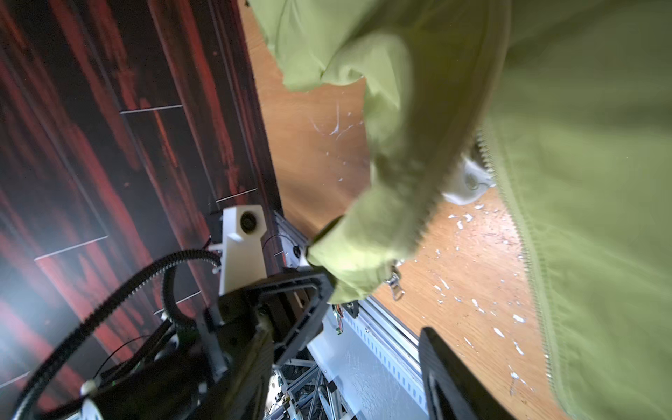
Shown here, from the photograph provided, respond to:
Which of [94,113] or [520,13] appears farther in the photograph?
[94,113]

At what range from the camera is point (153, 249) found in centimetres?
58.1

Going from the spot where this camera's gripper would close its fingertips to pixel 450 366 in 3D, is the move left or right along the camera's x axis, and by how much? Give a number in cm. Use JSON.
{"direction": "right", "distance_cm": 3.4}

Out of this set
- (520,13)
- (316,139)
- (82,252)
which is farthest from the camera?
(82,252)

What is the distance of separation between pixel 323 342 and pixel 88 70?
2.681ft

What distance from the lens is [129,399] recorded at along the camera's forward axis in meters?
0.168

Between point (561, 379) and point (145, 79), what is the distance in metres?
0.760

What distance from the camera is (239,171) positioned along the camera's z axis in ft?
2.139

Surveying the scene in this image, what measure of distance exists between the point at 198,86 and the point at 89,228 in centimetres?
37.1

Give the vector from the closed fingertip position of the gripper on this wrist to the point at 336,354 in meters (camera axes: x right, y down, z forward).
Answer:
(-0.018, 0.338, 0.569)

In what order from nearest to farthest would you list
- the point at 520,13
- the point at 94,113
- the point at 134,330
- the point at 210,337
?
1. the point at 520,13
2. the point at 210,337
3. the point at 94,113
4. the point at 134,330

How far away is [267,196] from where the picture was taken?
722 millimetres

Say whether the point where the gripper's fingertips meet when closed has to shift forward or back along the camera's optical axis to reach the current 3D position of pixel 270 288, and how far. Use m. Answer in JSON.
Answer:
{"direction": "forward", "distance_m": 0.100}

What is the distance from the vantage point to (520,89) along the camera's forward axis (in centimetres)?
13.6

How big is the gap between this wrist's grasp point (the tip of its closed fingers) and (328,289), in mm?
82

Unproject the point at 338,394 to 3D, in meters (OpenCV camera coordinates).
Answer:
(-0.016, 0.585, 0.779)

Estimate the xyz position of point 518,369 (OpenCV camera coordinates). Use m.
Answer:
(0.164, 0.141, 0.218)

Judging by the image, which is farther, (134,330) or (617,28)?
(134,330)

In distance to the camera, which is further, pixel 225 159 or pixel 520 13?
pixel 225 159

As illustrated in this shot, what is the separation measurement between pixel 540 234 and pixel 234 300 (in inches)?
9.22

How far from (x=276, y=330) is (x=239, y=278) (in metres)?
0.060

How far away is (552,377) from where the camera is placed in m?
0.194

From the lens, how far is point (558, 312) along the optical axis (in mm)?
175

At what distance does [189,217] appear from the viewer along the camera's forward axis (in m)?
0.610

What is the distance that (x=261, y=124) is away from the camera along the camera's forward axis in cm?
64.8

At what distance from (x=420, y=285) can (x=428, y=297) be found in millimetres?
16

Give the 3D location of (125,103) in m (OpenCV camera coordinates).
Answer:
(-0.445, -0.200, 0.480)
